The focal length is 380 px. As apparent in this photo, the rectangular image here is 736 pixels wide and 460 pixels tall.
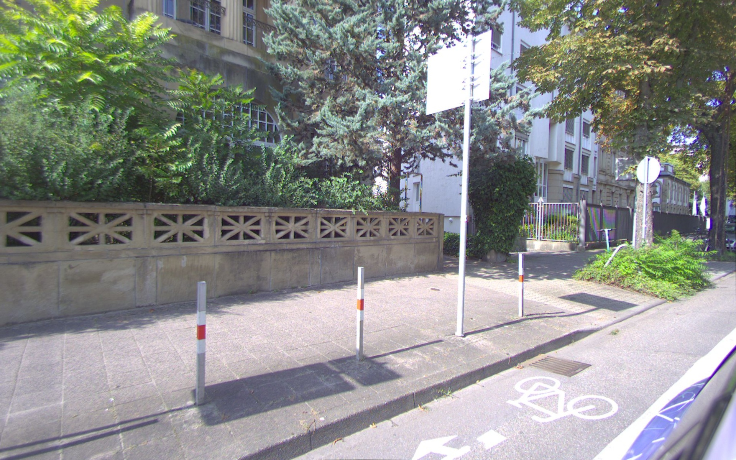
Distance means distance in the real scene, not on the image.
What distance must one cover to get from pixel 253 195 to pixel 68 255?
268cm

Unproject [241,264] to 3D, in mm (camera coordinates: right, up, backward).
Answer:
(-1923, -591, -6036)

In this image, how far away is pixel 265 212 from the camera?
6.34 m

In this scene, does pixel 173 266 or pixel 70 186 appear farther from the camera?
pixel 173 266

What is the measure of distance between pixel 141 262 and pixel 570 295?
7392mm

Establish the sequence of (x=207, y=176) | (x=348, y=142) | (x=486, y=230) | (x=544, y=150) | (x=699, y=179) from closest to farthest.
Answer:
1. (x=207, y=176)
2. (x=348, y=142)
3. (x=486, y=230)
4. (x=544, y=150)
5. (x=699, y=179)

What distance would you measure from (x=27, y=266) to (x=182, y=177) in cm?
214

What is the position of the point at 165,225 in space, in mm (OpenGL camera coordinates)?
(-2777, -5, -5349)

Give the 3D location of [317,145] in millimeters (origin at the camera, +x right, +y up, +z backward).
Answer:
(-1015, 1725, -8511)

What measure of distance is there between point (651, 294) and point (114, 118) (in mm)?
10528

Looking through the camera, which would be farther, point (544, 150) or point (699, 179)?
point (699, 179)

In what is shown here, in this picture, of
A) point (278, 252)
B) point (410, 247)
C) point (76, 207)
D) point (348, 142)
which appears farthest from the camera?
point (410, 247)

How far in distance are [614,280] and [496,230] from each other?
317 cm

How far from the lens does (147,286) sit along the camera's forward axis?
5187 mm

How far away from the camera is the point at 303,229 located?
7.09 m

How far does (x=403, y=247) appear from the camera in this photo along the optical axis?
8.61 metres

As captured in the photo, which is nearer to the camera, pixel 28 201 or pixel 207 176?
pixel 28 201

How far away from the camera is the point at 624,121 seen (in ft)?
31.5

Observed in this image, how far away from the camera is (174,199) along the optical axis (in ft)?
19.3

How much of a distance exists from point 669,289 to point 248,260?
8389mm

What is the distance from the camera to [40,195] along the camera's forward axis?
176 inches

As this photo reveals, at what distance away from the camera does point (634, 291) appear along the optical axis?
797 centimetres

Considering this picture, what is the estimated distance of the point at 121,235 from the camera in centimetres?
526
